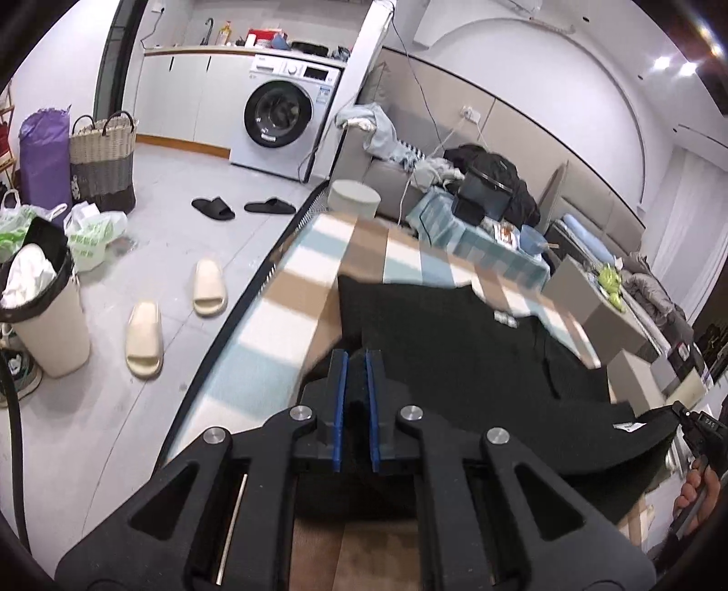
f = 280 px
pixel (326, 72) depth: 6.4 feet.
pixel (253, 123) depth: 7.3 feet.
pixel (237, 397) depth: 0.8 feet.
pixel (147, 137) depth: 7.7 feet.
